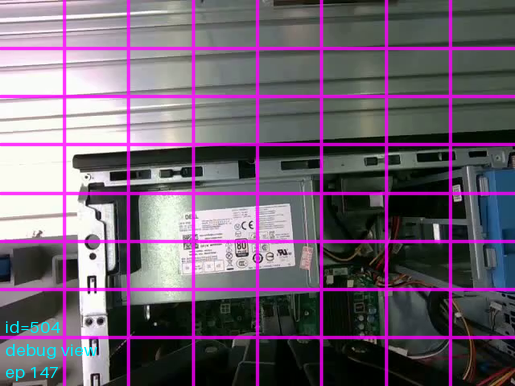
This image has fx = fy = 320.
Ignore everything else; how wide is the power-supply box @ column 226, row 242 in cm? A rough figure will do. 8
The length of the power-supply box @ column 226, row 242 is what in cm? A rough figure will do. 12
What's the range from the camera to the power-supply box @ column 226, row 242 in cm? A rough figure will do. 22
